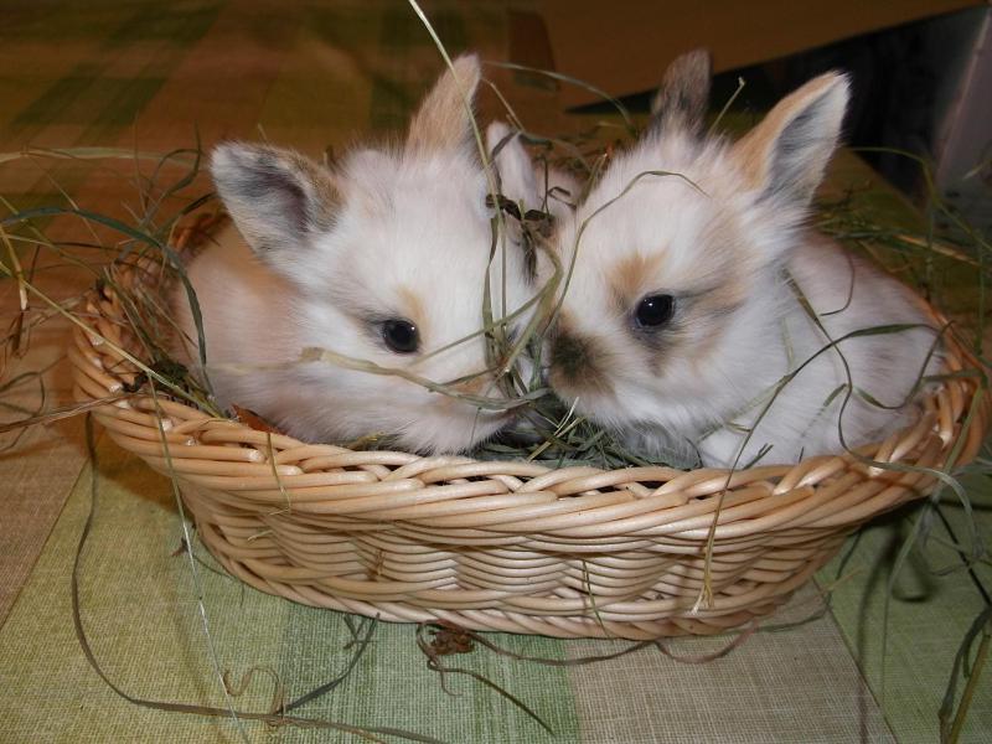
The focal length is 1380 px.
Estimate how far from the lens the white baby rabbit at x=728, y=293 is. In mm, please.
Roughly 383 mm from the viewpoint.
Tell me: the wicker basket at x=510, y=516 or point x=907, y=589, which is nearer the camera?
It looks like the wicker basket at x=510, y=516 is nearer.
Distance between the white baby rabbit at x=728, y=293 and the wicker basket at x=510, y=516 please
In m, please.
Approximately 0.097 m.
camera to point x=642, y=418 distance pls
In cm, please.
About 38.2 cm from the camera.
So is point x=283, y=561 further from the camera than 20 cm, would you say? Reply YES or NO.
YES.
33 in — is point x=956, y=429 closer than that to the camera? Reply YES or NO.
YES.
